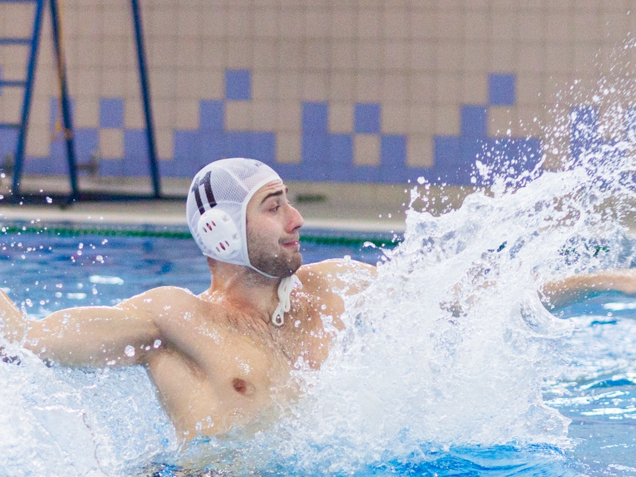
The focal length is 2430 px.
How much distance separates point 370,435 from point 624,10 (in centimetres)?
1299

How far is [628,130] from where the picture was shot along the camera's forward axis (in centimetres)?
1798

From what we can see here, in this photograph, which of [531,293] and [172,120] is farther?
[172,120]

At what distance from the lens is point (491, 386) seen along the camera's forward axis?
6352 mm

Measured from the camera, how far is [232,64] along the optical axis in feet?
64.0

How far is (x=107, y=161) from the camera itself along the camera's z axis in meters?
19.7

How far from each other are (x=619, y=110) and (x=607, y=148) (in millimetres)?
1984

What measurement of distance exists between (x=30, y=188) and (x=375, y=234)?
14.2 ft

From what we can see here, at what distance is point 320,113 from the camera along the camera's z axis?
63.6ft

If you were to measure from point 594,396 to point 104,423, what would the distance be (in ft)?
7.49

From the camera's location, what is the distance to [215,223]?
18.6 ft

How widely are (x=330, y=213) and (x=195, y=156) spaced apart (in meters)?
3.43

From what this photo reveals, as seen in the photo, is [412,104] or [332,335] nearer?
[332,335]

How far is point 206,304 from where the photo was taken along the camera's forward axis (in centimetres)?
580

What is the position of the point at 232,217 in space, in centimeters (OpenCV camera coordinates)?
(-20, -5, 566)

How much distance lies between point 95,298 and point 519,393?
5282 millimetres

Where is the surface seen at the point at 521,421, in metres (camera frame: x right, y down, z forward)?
(0.54, 0.49, 6.48)

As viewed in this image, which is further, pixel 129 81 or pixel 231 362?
pixel 129 81

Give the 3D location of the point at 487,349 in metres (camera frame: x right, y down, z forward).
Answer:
(0.45, 0.29, 6.41)

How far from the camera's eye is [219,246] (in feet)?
18.7

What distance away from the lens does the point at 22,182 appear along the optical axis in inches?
747
